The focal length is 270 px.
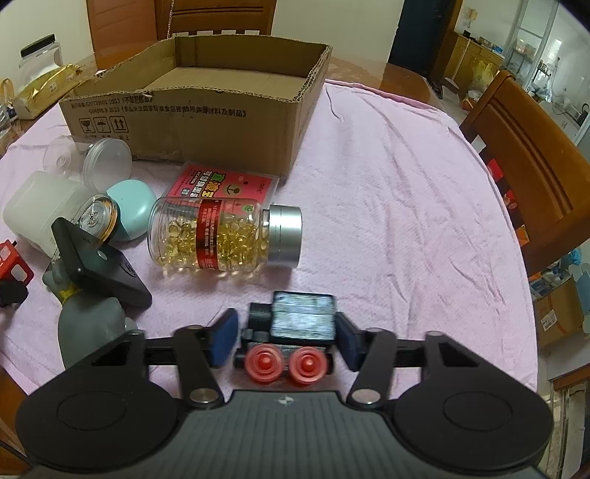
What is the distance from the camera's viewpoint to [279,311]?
0.127m

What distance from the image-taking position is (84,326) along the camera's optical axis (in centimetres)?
10.8

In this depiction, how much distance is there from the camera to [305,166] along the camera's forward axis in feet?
0.800

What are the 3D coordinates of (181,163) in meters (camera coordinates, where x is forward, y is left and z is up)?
(0.234, 0.097, 0.084)

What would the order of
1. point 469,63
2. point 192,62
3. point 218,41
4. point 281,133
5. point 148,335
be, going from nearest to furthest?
point 148,335
point 281,133
point 218,41
point 192,62
point 469,63

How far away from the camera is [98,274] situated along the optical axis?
113 mm

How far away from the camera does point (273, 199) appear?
0.214m

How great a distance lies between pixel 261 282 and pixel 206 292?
0.121 ft

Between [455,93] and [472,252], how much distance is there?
12.261 feet

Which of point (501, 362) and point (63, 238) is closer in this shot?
point (63, 238)

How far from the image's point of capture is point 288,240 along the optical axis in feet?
0.507

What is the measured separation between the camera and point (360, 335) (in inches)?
3.91

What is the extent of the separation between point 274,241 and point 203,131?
0.378ft

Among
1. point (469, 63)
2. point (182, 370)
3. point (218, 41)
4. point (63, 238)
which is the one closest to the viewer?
point (182, 370)

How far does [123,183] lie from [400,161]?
267 millimetres

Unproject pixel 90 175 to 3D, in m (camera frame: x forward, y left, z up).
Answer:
(0.169, 0.154, 0.061)

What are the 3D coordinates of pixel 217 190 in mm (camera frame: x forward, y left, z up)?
(206, 53, 49)

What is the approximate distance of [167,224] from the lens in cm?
15.2

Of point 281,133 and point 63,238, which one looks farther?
point 281,133

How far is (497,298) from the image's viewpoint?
0.183m

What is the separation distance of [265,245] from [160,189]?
125 millimetres

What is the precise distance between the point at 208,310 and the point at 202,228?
5.3 cm

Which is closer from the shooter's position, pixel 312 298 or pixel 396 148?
pixel 312 298
